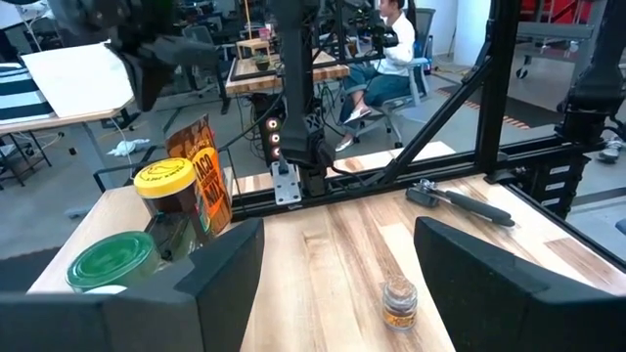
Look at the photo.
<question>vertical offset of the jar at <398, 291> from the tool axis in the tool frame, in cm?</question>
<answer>19.4 centimeters down</answer>
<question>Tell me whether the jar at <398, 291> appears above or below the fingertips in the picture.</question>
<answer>Below</answer>
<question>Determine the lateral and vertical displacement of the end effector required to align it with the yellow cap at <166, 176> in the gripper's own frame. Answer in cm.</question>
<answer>13.3 centimeters to the left / 3.2 centimeters down</answer>
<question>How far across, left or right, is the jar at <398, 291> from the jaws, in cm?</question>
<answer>8.6 centimeters to the right</answer>
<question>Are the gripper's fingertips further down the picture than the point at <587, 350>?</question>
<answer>No</answer>
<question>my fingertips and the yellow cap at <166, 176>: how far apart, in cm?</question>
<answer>Roughly 20.3 centimeters</answer>
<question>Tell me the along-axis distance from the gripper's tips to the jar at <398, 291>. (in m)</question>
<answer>Roughly 0.205 meters</answer>
